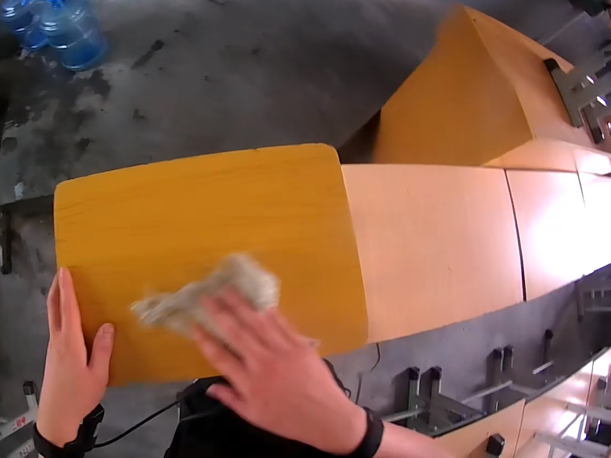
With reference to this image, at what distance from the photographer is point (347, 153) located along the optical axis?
1449mm

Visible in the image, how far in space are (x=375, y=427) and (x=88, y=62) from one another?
169.6 centimetres

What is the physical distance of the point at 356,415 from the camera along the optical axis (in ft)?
0.917

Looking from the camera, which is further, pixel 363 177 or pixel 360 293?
pixel 363 177

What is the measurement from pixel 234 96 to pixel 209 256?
1192 mm

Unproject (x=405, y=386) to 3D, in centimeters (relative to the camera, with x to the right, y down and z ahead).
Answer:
(54.0, 78.4, 151.8)

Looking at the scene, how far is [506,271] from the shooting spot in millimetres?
942

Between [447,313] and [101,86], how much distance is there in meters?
1.613

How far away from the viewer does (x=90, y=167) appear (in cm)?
112.2

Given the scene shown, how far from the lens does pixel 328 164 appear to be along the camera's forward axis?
37.3cm

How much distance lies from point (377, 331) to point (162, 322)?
63.7 cm

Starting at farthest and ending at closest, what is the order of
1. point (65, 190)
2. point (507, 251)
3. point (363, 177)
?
point (507, 251) → point (363, 177) → point (65, 190)

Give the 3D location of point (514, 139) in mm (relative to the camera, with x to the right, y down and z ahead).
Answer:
(612, -259, 793)

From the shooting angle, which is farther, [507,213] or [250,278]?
[507,213]

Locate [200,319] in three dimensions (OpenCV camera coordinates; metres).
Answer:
(-0.103, 0.089, 0.308)

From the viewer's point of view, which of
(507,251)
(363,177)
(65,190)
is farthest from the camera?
(507,251)

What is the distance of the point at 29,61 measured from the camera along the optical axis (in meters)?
1.110

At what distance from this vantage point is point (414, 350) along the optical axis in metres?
1.505

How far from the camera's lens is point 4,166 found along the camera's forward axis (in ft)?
3.324

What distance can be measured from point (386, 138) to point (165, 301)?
1216mm

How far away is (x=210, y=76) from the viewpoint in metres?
1.310

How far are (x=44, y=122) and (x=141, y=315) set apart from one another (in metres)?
1.360
